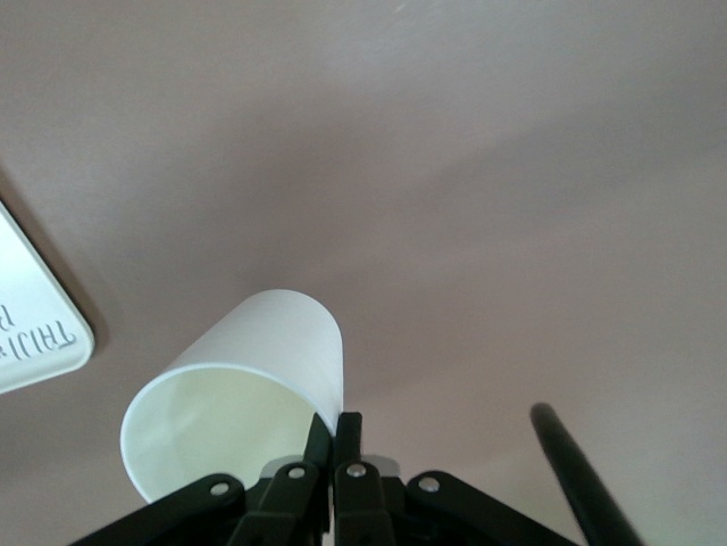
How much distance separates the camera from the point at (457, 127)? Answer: 30.8 cm
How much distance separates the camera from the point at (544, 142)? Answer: 31.3 cm
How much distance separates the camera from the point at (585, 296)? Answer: 36.3 cm
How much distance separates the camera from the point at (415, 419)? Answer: 41.7 cm
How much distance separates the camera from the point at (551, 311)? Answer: 36.9 cm
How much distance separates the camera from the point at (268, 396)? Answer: 21.2 cm
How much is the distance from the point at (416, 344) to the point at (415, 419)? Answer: 8.4 cm
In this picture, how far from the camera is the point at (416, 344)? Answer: 38.2 cm
